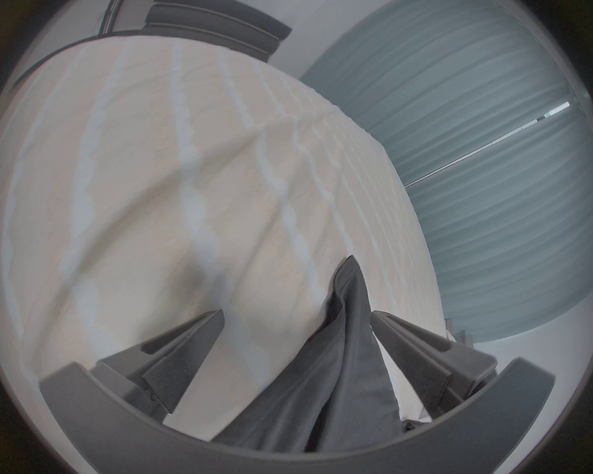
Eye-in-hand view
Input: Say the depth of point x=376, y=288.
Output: 20.0cm
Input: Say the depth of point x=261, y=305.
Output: 9.8cm
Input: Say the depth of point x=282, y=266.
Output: 11.8cm
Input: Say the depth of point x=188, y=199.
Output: 8.9cm
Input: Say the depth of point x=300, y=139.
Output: 19.8cm
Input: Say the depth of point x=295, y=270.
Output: 12.5cm
